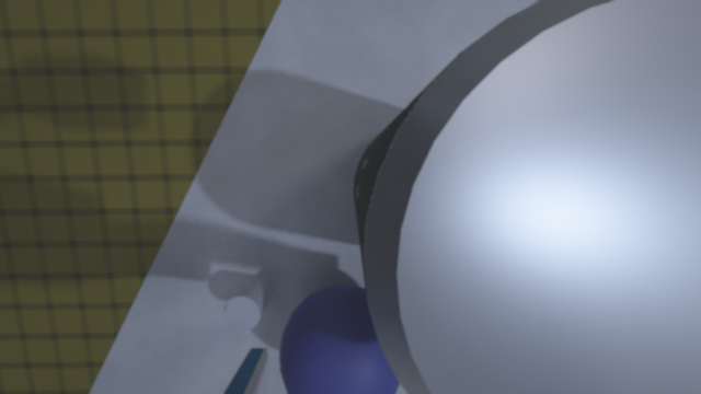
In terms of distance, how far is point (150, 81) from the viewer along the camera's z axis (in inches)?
5.36

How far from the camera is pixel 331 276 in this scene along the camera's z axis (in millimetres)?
149

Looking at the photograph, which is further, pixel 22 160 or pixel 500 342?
pixel 22 160

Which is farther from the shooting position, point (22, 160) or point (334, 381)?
point (22, 160)

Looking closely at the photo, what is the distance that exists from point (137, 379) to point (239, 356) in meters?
0.06

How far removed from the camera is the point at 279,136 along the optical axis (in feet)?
0.46

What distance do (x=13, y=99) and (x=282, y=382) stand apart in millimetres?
209

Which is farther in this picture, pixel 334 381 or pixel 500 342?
pixel 334 381

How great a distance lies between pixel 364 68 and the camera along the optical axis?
0.444 feet

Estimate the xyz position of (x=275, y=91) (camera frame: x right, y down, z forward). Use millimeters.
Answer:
(-39, -54, 137)

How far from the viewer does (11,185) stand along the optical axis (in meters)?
0.14

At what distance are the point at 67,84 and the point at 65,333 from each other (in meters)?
0.14

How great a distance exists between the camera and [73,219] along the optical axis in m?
0.14

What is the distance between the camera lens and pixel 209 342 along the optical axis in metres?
0.15

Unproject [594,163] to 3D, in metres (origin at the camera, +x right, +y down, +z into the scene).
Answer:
(0.029, -0.004, 0.032)

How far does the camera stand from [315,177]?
0.14 meters

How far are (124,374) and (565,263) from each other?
223mm
